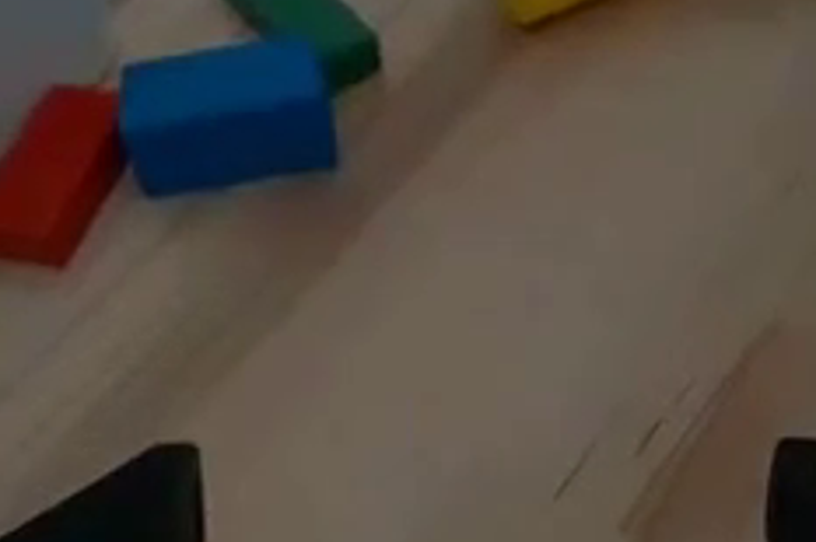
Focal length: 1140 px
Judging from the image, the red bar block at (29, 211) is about 0.063 m long.
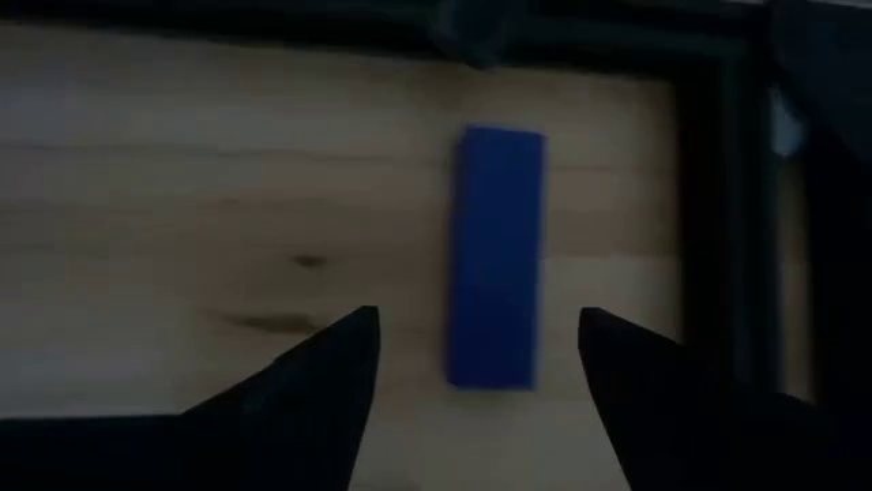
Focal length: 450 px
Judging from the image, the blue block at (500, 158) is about 0.073 m long.
